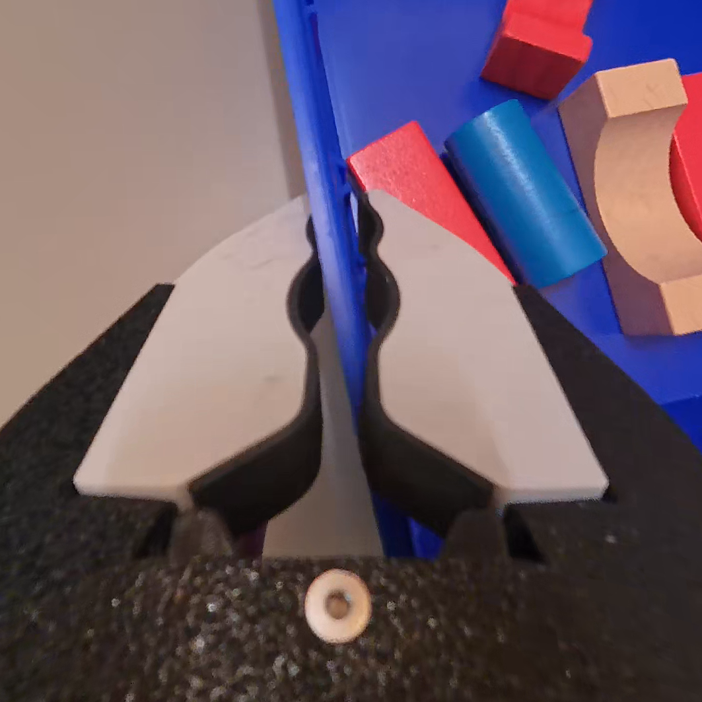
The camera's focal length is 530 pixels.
Does the tan arch block seen at (648, 198) sit beyond the 340 millimeters mark from the camera?
A: No
B: Yes
A: No

Given 35 millimeters, is point (191, 421) nearer the camera than that?
A: Yes
B: No
B: No

Camera-to-point (352, 685) range?
A: 51 millimeters
B: 14 millimeters
C: 26 millimeters
D: 99 millimeters
A: 51 millimeters

If you stretched a string from point (191, 421) straight to point (352, 685), how long would it be?
A: 12 millimeters
B: 21 millimeters
C: 63 millimeters
D: 36 millimeters
D: 36 millimeters

Compute the norm of the vector from point (656, 426) to the tan arch block seen at (648, 198).
A: 139 millimeters
B: 84 millimeters
A: 139 millimeters

which of point (205, 370) and point (651, 388) does the camera see from farther away
A: point (205, 370)
B: point (651, 388)
B: point (651, 388)

Quick one: point (656, 426) nearer the lens than point (442, 88)?
A: No
B: Yes
B: Yes

